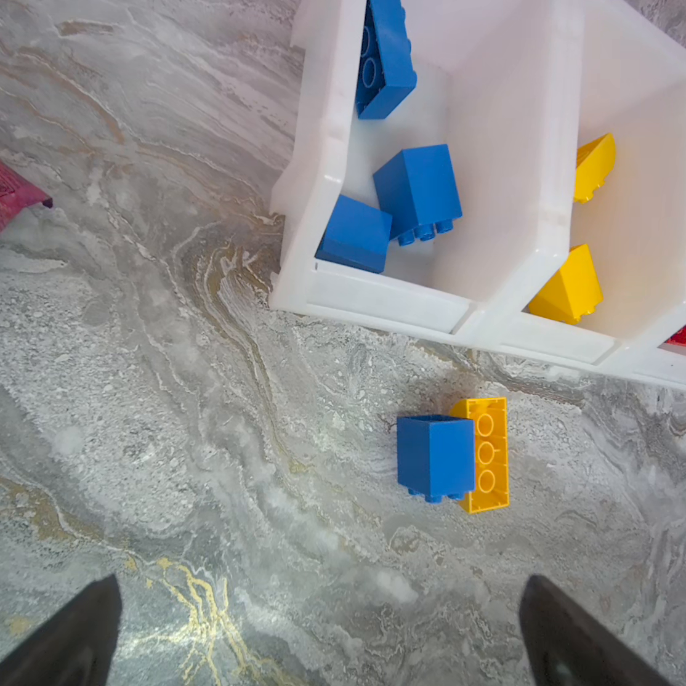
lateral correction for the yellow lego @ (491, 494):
Right
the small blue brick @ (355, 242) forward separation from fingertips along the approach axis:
17 cm
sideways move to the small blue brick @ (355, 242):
Right: 2 cm
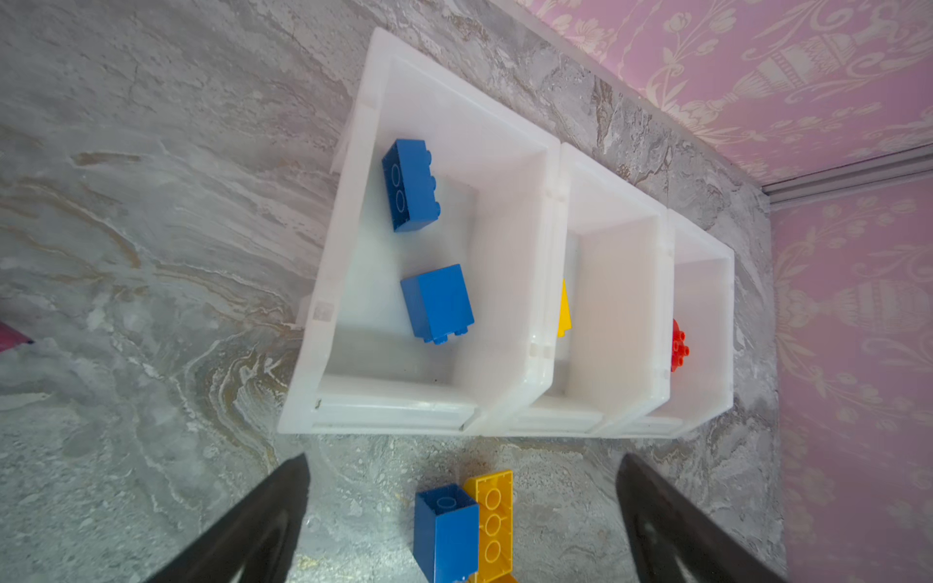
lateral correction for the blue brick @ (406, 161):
Left
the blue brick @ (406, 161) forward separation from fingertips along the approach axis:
15 cm
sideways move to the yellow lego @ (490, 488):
Right: 2 cm
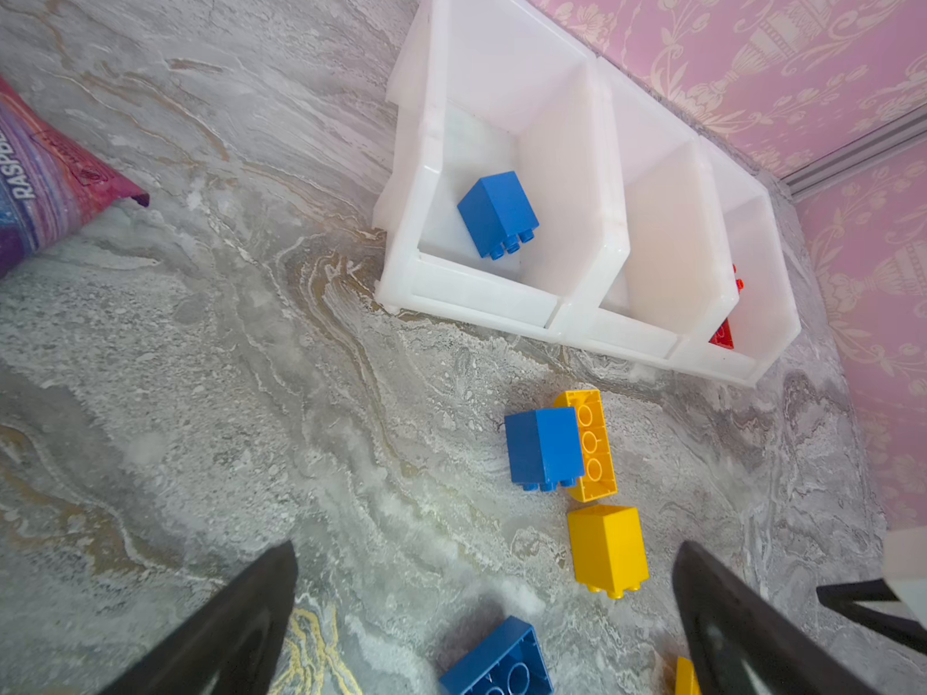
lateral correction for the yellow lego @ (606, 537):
Right
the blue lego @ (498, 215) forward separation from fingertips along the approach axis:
19 cm
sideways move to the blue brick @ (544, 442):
Right: 3 cm
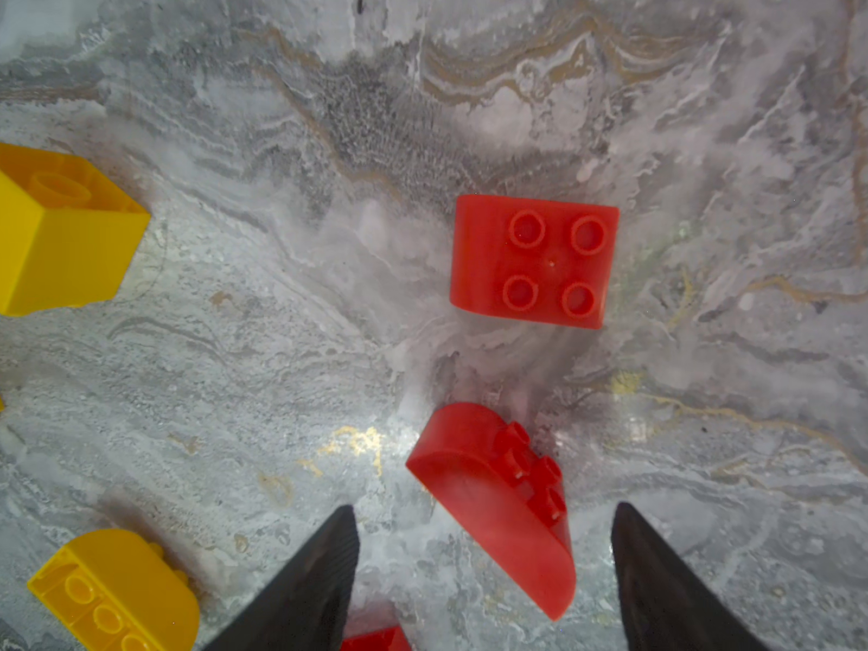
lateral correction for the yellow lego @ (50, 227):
Left
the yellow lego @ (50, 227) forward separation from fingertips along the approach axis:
5 cm
